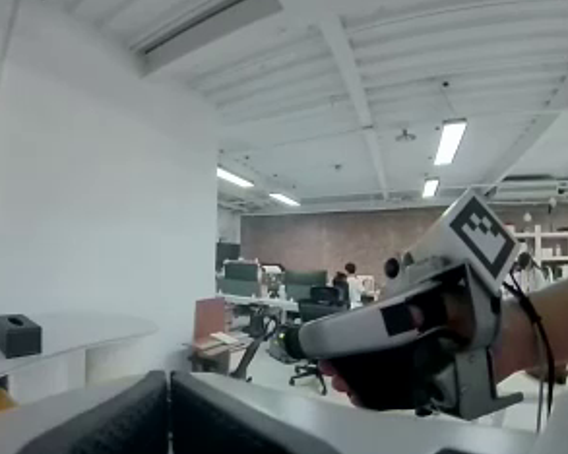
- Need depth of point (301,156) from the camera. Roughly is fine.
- 437 centimetres
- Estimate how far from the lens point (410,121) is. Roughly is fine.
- 322 centimetres
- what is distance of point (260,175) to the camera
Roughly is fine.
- 485 centimetres
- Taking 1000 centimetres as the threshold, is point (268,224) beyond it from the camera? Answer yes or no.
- No
